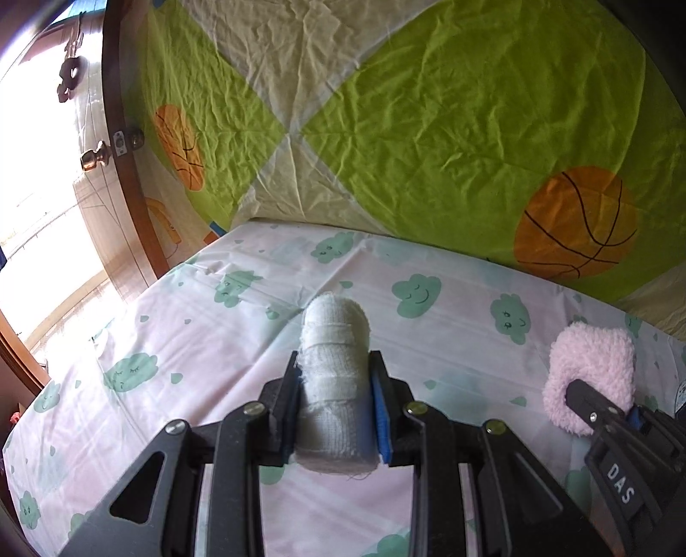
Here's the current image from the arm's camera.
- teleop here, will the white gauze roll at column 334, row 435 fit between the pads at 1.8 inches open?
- Yes
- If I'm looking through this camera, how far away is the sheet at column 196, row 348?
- Roughly 7.9 inches.
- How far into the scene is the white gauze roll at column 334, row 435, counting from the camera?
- That's 3.1 inches.
